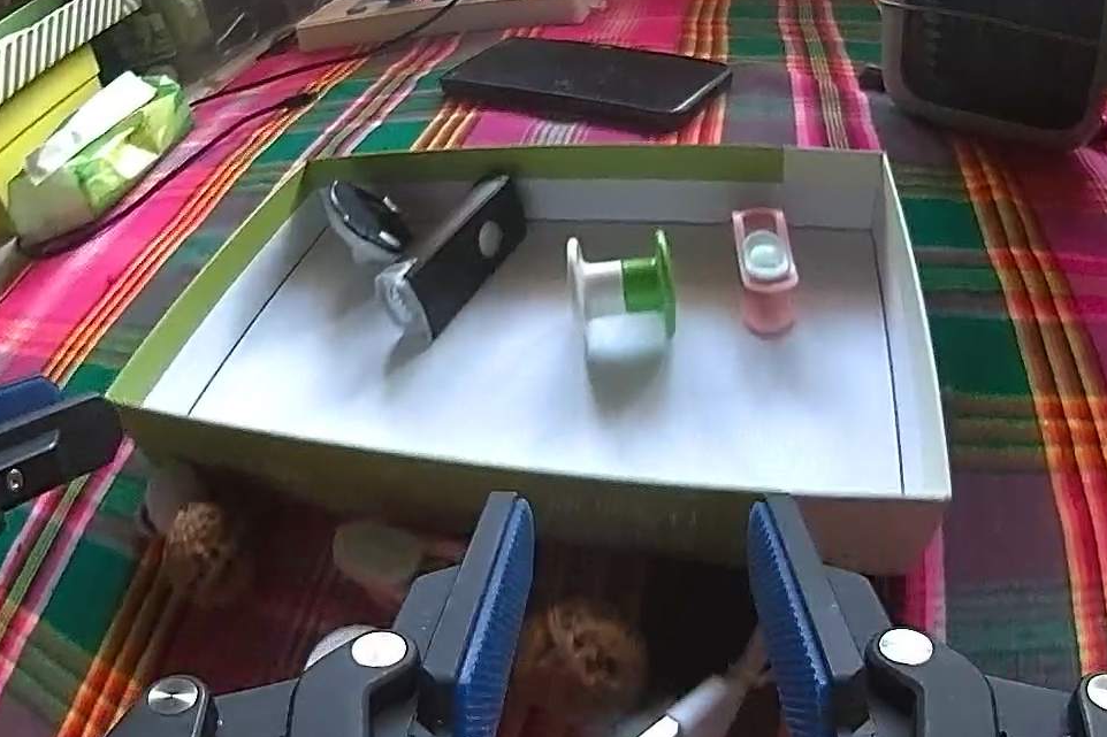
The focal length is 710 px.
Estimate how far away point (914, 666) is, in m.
0.073
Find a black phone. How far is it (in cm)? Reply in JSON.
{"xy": [585, 77], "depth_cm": 36.7}
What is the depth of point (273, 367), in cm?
23.5
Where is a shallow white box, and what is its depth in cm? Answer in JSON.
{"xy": [917, 390], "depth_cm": 17.3}
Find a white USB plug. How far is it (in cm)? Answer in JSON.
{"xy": [678, 730], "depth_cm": 12.5}
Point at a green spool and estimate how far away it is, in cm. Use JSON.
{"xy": [636, 289], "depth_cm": 21.3}
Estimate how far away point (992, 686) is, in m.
0.072
